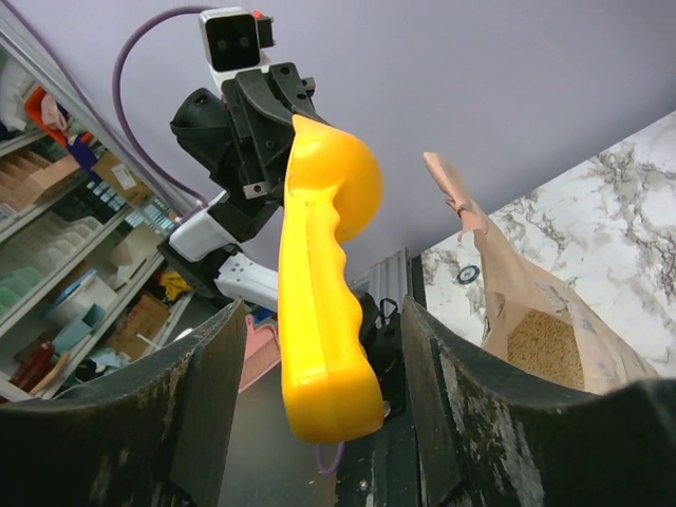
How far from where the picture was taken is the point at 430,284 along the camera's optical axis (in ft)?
2.419

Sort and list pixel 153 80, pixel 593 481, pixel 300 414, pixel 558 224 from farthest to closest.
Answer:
pixel 153 80, pixel 558 224, pixel 300 414, pixel 593 481

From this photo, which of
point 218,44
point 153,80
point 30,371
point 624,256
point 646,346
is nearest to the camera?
point 218,44

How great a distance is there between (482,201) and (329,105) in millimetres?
338

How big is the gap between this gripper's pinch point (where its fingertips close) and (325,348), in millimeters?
49

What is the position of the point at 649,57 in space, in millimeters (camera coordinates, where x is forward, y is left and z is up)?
(630, -474, 305)

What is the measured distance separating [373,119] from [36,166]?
2.245 meters

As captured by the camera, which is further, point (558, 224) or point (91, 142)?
point (91, 142)

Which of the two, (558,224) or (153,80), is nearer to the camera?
(558,224)

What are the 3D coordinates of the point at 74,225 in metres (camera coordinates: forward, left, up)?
(2.379, 1.543, 0.175)

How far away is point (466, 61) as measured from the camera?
0.662m

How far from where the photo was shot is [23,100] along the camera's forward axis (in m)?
2.125

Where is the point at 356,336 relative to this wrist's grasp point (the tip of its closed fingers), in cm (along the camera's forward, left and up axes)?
(-4.2, -1.0, -0.1)

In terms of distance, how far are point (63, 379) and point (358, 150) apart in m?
2.195

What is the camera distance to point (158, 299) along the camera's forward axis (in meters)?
2.600

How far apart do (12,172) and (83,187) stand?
495 mm

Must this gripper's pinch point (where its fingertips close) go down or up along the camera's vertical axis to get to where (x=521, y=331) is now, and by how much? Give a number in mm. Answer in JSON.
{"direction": "down", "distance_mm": 60}

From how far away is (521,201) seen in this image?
0.734 m

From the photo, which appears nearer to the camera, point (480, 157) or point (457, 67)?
point (457, 67)

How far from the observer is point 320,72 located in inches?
27.43

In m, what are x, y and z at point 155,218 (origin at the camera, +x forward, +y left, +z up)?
(2.543, 1.139, 0.232)

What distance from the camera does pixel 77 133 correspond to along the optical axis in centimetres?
219.1

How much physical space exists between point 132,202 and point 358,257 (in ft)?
6.347

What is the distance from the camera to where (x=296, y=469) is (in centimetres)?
61.8

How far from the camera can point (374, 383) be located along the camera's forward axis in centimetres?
9.7

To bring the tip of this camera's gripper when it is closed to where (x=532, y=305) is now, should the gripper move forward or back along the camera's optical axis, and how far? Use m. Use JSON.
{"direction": "forward", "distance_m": 0.103}

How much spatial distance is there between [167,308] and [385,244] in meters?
2.108
